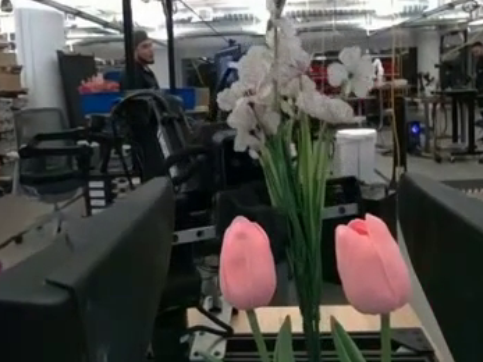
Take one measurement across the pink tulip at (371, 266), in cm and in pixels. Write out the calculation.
Real span ≈ 4.6 cm
Opposite edges: (356, 220), (386, 313)
Apparent span = sqrt((386 - 356)^2 + (313 - 220)^2) = 98 px
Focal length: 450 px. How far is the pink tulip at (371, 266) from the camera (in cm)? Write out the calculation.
Depth = focal length * real span / apparent span = 450 * 4.6 / 98 = 21.1 cm
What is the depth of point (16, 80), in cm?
493.9
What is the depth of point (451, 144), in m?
5.393
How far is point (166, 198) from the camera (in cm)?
9.4
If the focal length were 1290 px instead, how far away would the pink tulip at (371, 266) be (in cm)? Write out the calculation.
Depth = focal length * real span / apparent span = 1290 * 4.6 / 98 = 60.6 cm
